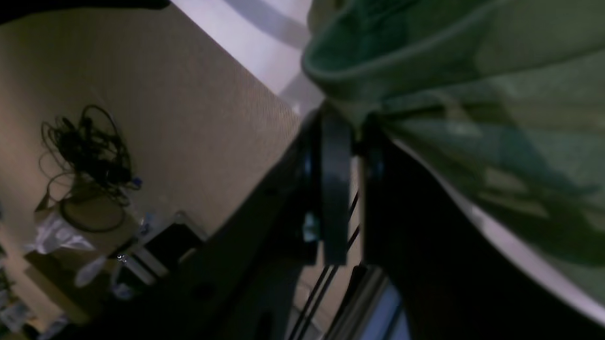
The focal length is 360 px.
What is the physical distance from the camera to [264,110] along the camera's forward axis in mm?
1318

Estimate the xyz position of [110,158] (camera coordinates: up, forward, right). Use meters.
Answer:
(0.061, 2.083, -1.027)

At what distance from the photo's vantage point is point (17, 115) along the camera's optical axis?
7.902ft

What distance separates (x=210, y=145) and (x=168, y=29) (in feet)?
1.547

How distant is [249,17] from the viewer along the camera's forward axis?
0.167m

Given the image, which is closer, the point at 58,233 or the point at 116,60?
the point at 116,60

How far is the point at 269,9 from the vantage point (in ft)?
0.522

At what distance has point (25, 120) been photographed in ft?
7.832

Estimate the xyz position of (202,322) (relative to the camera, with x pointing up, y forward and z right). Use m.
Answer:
(-0.022, 0.054, -0.014)

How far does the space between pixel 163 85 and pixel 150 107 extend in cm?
16.9

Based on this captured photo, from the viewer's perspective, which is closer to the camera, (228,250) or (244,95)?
(228,250)

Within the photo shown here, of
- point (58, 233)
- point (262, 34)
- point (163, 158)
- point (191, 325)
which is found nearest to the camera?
point (191, 325)

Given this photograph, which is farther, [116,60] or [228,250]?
[116,60]

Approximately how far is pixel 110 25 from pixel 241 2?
162.0 centimetres

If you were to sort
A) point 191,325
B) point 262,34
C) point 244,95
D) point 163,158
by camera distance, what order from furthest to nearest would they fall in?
point 163,158
point 244,95
point 262,34
point 191,325

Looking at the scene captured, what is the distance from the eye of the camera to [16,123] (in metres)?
2.488

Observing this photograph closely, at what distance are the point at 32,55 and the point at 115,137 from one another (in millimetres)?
570

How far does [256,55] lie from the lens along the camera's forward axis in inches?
6.95

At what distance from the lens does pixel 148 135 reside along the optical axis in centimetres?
178.2

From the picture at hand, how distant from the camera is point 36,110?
224.3cm

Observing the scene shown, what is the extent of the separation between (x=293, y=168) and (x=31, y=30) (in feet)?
7.414

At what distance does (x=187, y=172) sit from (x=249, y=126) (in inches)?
21.08

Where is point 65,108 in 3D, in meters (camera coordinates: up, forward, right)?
(0.329, 2.055, -1.240)
